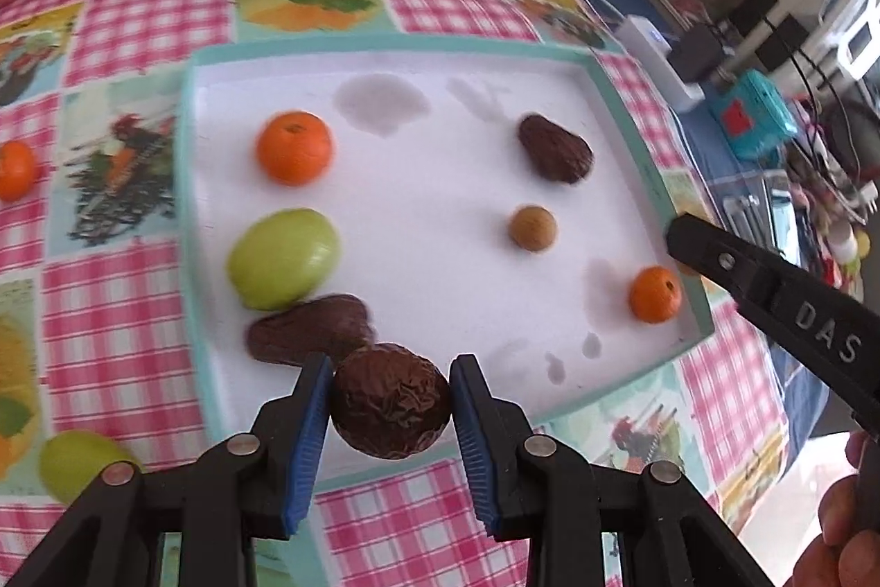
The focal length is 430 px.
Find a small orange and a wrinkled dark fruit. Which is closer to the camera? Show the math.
Small orange: at (296, 141), depth ≈ 19.2 cm
Wrinkled dark fruit: at (388, 398), depth ≈ 9.8 cm
Comparison: 9.8 < 19.2
Answer: wrinkled dark fruit
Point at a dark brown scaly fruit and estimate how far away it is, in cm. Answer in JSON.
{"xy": [335, 326], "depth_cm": 16.6}
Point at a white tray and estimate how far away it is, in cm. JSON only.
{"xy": [419, 204], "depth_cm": 22.9}
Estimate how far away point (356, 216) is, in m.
0.218
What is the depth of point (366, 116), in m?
0.243
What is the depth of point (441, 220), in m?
0.228
